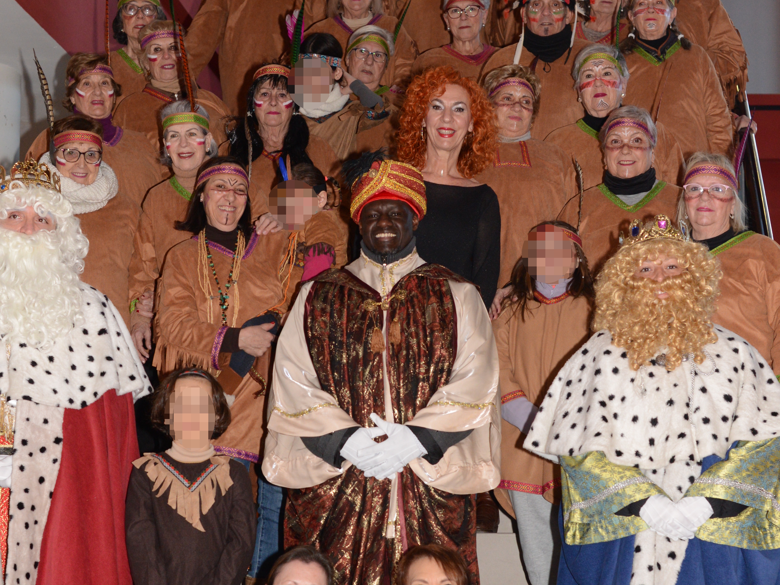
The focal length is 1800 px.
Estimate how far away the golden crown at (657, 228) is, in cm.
466.0
